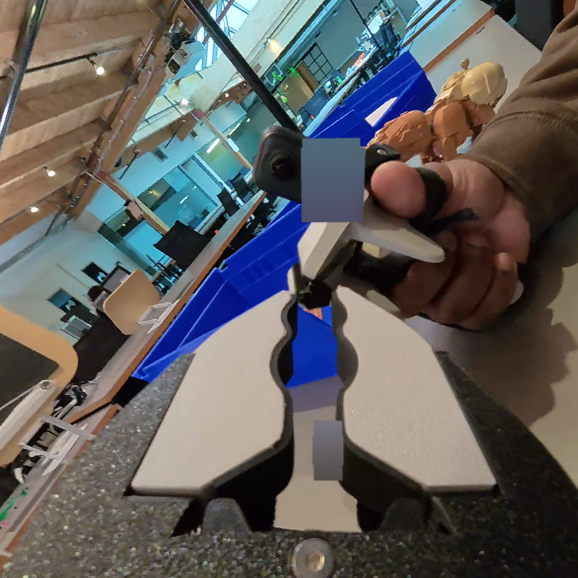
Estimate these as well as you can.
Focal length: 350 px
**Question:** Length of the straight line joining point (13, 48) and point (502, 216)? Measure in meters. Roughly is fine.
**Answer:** 5.16 m

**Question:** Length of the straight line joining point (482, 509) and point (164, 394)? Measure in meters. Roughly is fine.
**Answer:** 0.07 m

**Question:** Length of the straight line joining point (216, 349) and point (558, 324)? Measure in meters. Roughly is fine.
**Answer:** 0.20 m

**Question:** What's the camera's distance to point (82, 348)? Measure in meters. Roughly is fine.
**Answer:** 2.38 m

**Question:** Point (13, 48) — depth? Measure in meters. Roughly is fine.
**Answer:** 3.94 m

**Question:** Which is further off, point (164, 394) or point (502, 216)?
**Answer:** Point (502, 216)

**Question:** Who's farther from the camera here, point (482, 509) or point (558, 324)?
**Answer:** Point (558, 324)

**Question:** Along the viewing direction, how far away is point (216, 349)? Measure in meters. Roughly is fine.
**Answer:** 0.10 m

